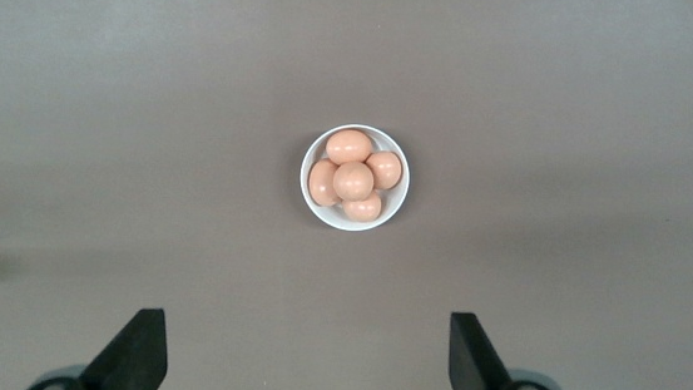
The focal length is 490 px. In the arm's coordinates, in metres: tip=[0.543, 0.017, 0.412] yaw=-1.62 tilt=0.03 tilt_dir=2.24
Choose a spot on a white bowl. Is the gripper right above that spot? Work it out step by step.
White bowl: at (333, 216)
Spot straight below the gripper: (337, 156)
Offset right in the picture ≈ -0.006 m
Offset up in the picture ≈ -0.070 m
Picture right, in the arm's axes = (cos(yaw), sin(yaw)) = (cos(-1.62), sin(-1.62)) = (-0.049, -0.999)
Picture up, in the arm's axes = (-sin(yaw), cos(yaw)) = (0.999, -0.049)
Move = offset right × picture right + offset up × picture up = -0.006 × (-0.049, -0.999) + (-0.070) × (0.999, -0.049) = (-0.070, 0.009) m
Goal = tip + move = (0.543, 0.017) + (-0.070, 0.009) = (0.473, 0.026) m
Distance to move = √((-0.070)² + 0.009²) = 0.071 m
Lined up (within 0.02 m)? 0.071 ≥ 0.02, so no
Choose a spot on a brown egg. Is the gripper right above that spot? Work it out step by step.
Brown egg: at (347, 144)
Spot straight below the gripper: (337, 156)
Offset right in the picture ≈ 0.011 m
Offset up in the picture ≈ 0.013 m
Picture right, in the arm's axes = (cos(yaw), sin(yaw)) = (cos(-1.62), sin(-1.62)) = (-0.049, -0.999)
Picture up, in the arm's axes = (-sin(yaw), cos(yaw)) = (0.999, -0.049)
Move = offset right × picture right + offset up × picture up = 0.011 × (-0.049, -0.999) + 0.013 × (0.999, -0.049) = (0.012, -0.012) m
Goal = tip + move = (0.543, 0.017) + (0.012, -0.012) = (0.555, 0.005) m
Distance to move = √(0.012² + (-0.012)²) = 0.017 m
Lined up (within 0.02 m)? 0.017 < 0.02, so yes
